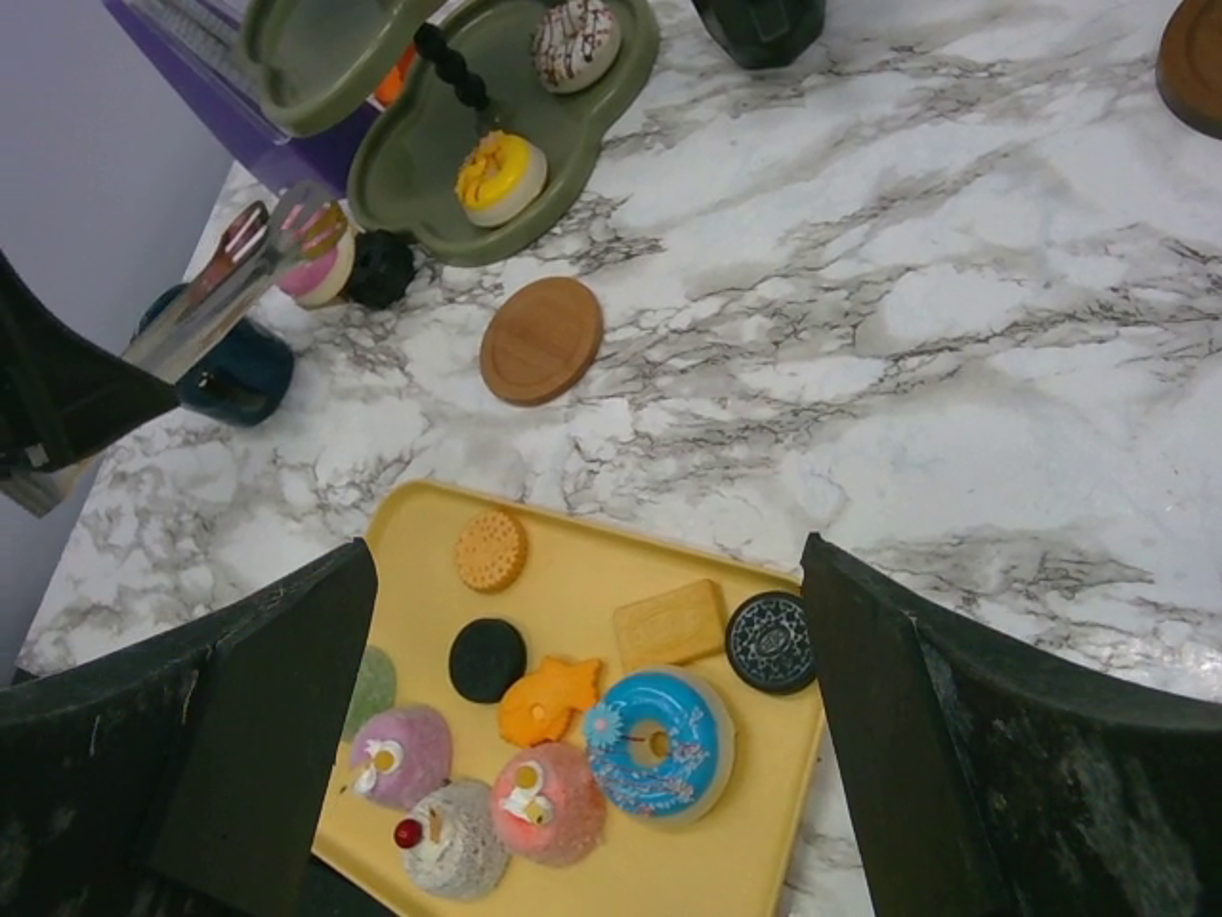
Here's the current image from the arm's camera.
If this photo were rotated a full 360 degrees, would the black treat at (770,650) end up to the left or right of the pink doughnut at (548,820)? right
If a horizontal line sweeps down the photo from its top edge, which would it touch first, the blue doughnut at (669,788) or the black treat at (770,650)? the black treat
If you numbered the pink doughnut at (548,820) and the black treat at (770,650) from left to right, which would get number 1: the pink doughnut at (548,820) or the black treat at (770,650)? the pink doughnut
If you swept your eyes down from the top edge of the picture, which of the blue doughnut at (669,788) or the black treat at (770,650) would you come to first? the black treat
